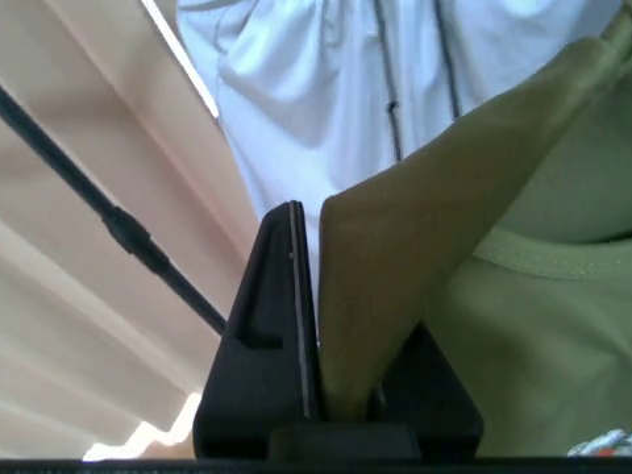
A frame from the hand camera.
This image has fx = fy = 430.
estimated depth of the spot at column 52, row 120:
0.611 m.
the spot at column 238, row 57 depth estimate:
0.441 m.
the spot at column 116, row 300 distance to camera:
0.862 m.
